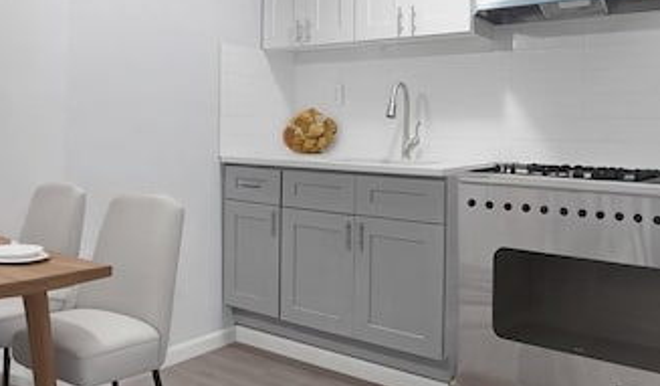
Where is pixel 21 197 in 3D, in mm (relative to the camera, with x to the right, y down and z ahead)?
(-1546, 19, 3266)

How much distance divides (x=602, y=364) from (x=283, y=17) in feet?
7.89

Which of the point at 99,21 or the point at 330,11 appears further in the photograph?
the point at 330,11

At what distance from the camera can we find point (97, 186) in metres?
3.15

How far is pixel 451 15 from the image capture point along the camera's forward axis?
3210 millimetres

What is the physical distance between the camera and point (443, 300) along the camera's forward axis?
3.05 m

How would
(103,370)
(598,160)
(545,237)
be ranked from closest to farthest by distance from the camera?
(103,370) → (545,237) → (598,160)

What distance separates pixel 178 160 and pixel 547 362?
199 centimetres

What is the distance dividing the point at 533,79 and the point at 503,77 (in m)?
0.16

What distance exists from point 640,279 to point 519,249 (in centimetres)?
44

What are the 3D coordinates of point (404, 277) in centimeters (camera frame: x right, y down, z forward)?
(33, 38, 314)

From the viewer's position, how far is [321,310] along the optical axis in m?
3.41

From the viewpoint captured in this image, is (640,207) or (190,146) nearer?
(640,207)

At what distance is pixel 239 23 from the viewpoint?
3.79 m

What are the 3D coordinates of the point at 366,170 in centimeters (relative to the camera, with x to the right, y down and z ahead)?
(17, -11, 319)

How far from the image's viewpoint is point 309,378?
334 centimetres

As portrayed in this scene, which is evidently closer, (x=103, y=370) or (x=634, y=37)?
(x=103, y=370)

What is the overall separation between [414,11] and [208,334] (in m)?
2.03

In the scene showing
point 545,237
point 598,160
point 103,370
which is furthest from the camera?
point 598,160

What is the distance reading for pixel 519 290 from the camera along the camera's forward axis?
290cm

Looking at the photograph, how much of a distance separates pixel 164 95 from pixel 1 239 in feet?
3.71

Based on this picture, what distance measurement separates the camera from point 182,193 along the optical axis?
3.52m

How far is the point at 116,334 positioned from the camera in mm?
2340
